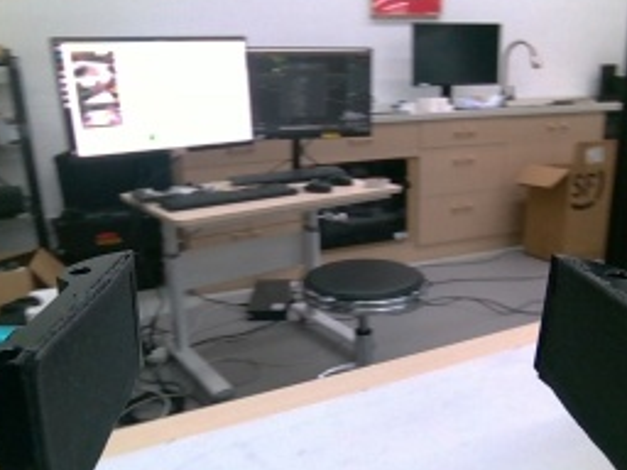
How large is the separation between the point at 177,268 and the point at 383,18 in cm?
226.0

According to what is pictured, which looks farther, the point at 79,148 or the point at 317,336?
the point at 317,336

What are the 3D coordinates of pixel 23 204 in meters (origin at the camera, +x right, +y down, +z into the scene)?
(-1.458, -0.154, 2.596)

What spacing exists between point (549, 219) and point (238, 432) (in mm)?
2861

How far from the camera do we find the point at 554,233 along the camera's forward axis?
9.676 ft

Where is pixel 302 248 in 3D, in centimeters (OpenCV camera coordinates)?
(-4.7, 5.4, 210.2)

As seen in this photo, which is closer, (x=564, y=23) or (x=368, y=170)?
(x=368, y=170)

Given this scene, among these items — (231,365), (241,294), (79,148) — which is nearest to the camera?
(79,148)

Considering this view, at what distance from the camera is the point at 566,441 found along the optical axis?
1.468ft

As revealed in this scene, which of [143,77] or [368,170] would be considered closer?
[143,77]

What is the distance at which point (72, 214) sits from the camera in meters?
2.708

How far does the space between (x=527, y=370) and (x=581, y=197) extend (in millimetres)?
2600

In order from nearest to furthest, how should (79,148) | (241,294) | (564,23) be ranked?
1. (79,148)
2. (241,294)
3. (564,23)

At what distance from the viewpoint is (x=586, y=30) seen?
3.696 meters

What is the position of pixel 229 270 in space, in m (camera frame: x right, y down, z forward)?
(-0.310, 0.130, 1.925)

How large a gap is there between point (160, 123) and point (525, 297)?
1.818m

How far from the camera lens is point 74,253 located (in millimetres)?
2657

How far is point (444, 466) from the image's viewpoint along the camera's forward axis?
42.1cm

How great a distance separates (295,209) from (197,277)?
0.526m

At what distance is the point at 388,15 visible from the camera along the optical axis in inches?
131.51

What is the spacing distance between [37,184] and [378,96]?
2.047 metres

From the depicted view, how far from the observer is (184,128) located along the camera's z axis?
173.6cm

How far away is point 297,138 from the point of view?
6.612 feet
